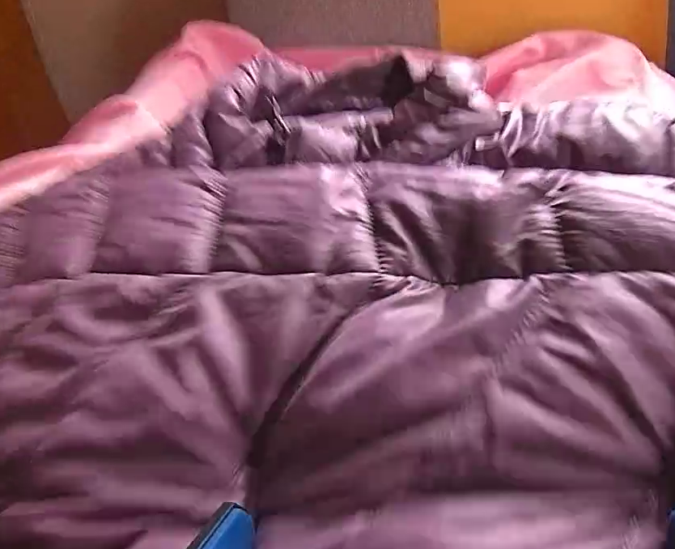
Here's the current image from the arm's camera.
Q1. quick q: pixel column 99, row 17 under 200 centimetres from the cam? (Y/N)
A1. Y

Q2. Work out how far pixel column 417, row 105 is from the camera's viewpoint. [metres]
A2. roughly 0.217 metres

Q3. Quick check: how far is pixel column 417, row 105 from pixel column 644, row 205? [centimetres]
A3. roughly 12.5 centimetres

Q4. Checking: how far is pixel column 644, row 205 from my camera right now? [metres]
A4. roughly 0.115 metres

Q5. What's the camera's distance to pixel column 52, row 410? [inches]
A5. roughly 4.6 inches

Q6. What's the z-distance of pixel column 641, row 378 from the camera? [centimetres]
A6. roughly 8.9 centimetres

